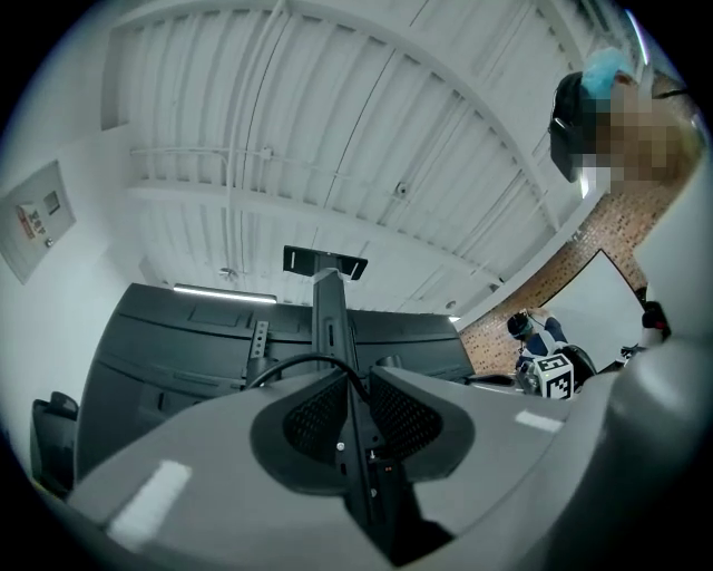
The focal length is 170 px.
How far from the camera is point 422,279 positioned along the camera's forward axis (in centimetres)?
253.1

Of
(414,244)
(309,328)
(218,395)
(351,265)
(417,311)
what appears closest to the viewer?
(218,395)

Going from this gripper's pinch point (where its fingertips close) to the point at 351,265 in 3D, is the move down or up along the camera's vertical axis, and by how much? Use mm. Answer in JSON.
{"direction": "up", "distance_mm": 118}

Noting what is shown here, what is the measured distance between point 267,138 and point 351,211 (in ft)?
3.115

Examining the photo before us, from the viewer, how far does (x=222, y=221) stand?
1.341 meters

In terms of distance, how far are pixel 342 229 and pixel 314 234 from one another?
35.7 cm

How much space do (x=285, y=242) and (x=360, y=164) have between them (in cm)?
106.4

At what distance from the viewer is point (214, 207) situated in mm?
1222

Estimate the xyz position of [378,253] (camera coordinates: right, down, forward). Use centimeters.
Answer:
(26.8, -39.2, 200.9)

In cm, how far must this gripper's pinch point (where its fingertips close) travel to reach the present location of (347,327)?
24.3

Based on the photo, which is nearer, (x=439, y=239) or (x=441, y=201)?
(x=441, y=201)

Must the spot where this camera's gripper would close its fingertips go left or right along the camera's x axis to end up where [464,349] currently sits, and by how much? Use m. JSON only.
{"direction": "right", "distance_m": 0.403}

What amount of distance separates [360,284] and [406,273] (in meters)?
0.682

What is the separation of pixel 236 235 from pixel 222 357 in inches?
66.28

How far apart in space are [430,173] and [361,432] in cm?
183.4

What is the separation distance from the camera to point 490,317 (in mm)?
2933

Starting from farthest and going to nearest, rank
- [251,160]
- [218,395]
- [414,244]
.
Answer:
[414,244]
[251,160]
[218,395]

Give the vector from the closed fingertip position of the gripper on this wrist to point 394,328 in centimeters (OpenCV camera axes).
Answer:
(11.7, 8.4, 41.3)

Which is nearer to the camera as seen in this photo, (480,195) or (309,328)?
(309,328)

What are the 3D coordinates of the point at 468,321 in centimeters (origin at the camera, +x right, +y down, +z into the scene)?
(255.4, 81.7, 336.8)

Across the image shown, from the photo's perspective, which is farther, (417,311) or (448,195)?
(417,311)

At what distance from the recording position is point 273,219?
146.1cm

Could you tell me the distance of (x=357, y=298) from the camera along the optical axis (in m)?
2.660

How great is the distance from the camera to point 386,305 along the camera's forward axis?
2.958 metres

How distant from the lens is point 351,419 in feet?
0.753

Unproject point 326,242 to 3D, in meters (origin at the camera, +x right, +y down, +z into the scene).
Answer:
(-0.316, -0.470, 1.771)

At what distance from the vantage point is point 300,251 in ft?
1.530
